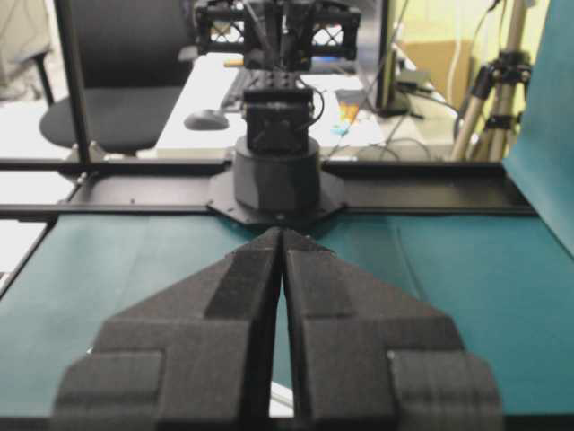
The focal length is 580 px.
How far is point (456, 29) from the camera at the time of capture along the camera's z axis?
93.12 inches

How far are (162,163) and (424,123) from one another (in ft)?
2.003

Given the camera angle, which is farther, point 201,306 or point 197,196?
point 197,196

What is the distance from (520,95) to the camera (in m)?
1.072

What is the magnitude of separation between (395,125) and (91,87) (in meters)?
1.397

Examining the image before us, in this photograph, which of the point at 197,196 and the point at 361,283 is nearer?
the point at 361,283

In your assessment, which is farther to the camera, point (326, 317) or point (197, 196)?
point (197, 196)

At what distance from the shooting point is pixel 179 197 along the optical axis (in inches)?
34.23

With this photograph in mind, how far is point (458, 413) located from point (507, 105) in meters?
1.098

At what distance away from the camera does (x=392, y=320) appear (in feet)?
0.275

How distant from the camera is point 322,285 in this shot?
0.339ft

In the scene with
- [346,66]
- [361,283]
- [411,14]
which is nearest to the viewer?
[361,283]

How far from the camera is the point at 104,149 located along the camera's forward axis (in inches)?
71.33

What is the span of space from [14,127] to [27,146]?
33.2cm

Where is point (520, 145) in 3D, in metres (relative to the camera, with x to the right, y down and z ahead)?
(0.377, -0.125, 0.928)

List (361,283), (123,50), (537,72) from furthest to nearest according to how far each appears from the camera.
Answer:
(123,50) → (537,72) → (361,283)

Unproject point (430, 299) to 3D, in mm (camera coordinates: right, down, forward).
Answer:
(164, 84, 654)

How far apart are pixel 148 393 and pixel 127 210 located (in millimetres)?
771

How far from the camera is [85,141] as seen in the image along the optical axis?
92.9 cm

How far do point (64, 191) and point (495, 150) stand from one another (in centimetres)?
77.4

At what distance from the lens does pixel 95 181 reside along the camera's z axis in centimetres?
91.6

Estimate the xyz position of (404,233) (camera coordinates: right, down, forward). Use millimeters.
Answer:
(161, 13, 777)

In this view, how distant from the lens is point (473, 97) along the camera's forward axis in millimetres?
1068
